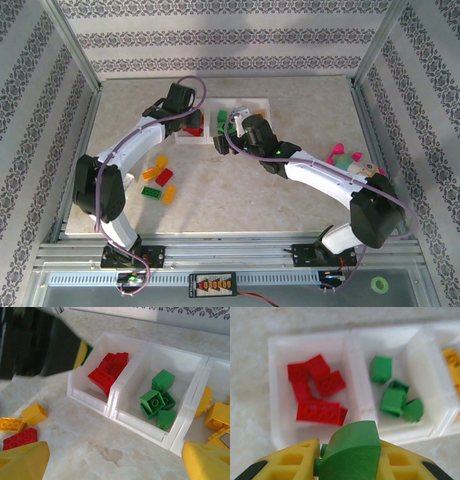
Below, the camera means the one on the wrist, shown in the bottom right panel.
Operator: Where along the depth axis is the containers at (362, 411), counting from the camera?
[A] 820 mm
[B] 1734 mm
[C] 183 mm
[D] 387 mm
Robot: [C] 183 mm
Operator: Report the depth value at the spot at pixel (278, 402).
[A] 115 mm
[B] 179 mm
Robot: [B] 179 mm
Operator: Please tell me the depth of the spot at pixel (394, 319) as seen from the camera.
[A] 322 mm
[B] 633 mm
Robot: [A] 322 mm
Operator: hey which is further back, the spot at pixel (251, 448) or the spot at pixel (348, 324)
[A] the spot at pixel (251, 448)
[B] the spot at pixel (348, 324)
Robot: [B] the spot at pixel (348, 324)
